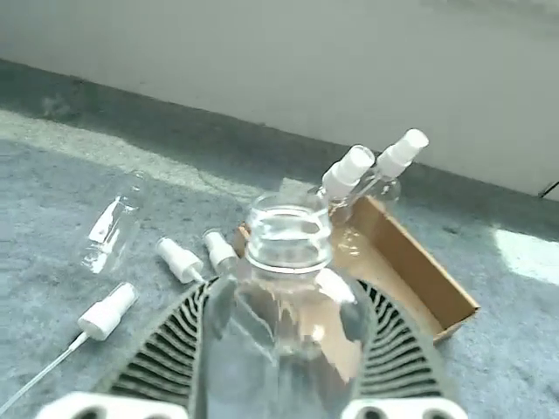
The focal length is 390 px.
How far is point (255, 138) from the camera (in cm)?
50.1
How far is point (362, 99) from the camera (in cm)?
51.0
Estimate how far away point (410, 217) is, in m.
0.462
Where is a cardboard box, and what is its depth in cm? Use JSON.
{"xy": [389, 259], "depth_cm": 39.6}
